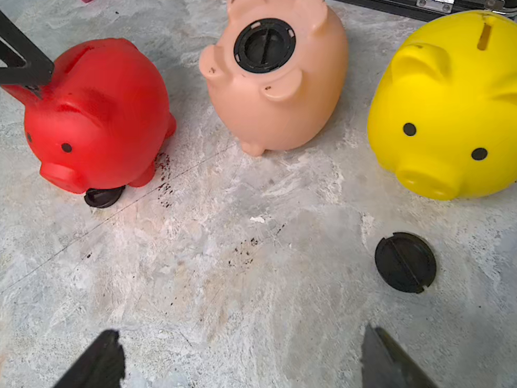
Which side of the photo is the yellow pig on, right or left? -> Right.
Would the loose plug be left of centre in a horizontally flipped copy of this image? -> Yes.
